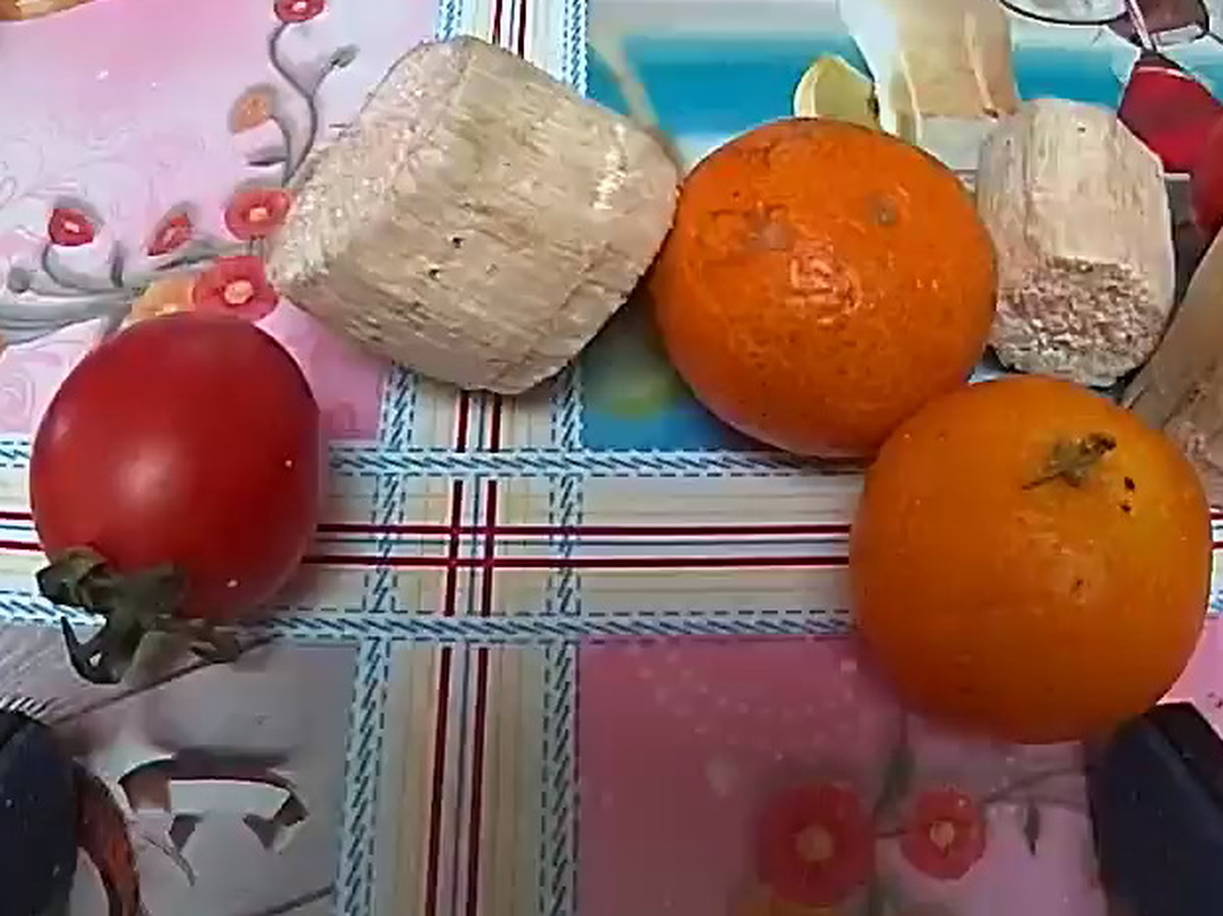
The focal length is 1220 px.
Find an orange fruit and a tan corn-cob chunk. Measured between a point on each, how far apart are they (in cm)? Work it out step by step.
Orange fruit: at (1032, 536), depth ≈ 9.7 cm
Tan corn-cob chunk: at (485, 217), depth ≈ 11.5 cm
Difference in the image plane ≈ 5.5 cm
Depth difference = 11.5 - 9.7 = 1.8 cm
Total distance = √(difference in the image plane² + depth difference²) = √(5.5² + 1.8²) = 5.8 cm
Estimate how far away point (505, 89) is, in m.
0.119
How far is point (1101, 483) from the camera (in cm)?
9.7
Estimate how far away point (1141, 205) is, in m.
0.126
